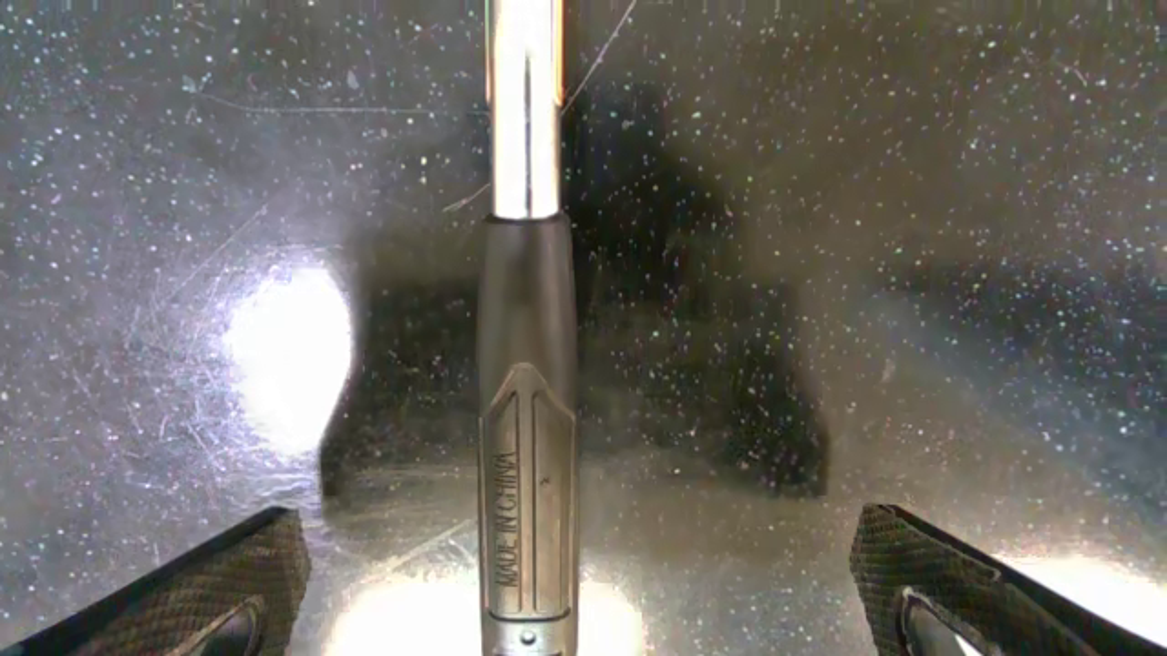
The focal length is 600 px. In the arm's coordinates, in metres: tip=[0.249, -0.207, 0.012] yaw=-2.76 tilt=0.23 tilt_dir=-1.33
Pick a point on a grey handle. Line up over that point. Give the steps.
Grey handle: pixel (529, 454)
Spot straight below the gripper: (581, 506)
Error right in the picture ≈ -0.009 m
Error up in the picture ≈ 0.011 m
Picture right, in the arm's axes = (cos(yaw), sin(yaw)) = (cos(-2.76), sin(-2.76)) = (-0.928, -0.372)
Picture up, in the arm's axes = (-sin(yaw), cos(yaw)) = (0.372, -0.928)
Move = error right × picture right + error up × picture up = -0.009 × (-0.928, -0.372) + 0.011 × (0.372, -0.928) = (0.012, -0.007) m
Goal = tip + move = (0.249, -0.207) + (0.012, -0.007) = (0.261, -0.214) m
Distance to move = √(0.012² + (-0.007)²) = 0.014 m
Lined up to begin with (within 0.02 m)? 0.014 < 0.02, so yes
